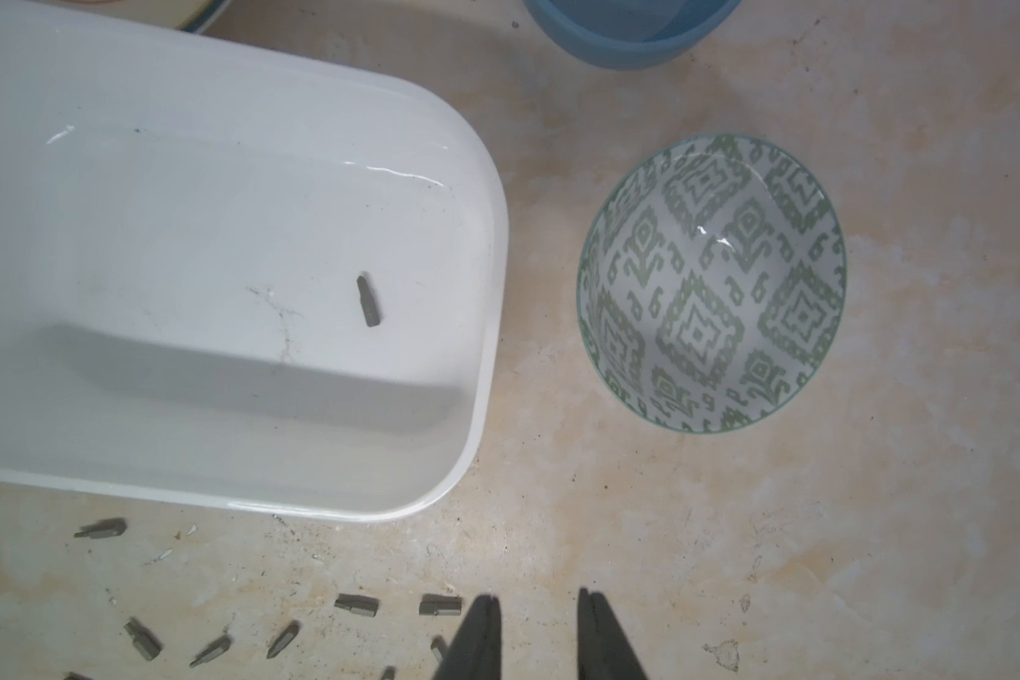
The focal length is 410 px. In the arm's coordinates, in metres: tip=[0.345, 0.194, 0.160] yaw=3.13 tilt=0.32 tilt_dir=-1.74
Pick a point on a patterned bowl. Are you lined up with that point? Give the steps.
Patterned bowl: at (712, 280)
Where the gripper would land: (539, 415)
Gap right in the image ≈ 0.093 m
Gap up in the image ≈ 0.072 m
Image right, in the arm's axes = (cos(yaw), sin(yaw)) = (cos(3.13), sin(3.13)) = (-1.000, 0.012)
Image up, in the arm's axes = (-sin(yaw), cos(yaw)) = (-0.012, -1.000)
Move = gap right × image right + gap up × image up = 0.093 × (-1.000, 0.012) + 0.072 × (-0.012, -1.000) = (-0.094, -0.071) m
New position = tip + move = (0.345, 0.194) + (-0.094, -0.071) = (0.251, 0.123) m
Length of the move = √((-0.094)² + (-0.071)²) = 0.118 m
Lined up (within 0.02 m)? 0.118 ≥ 0.02, so no
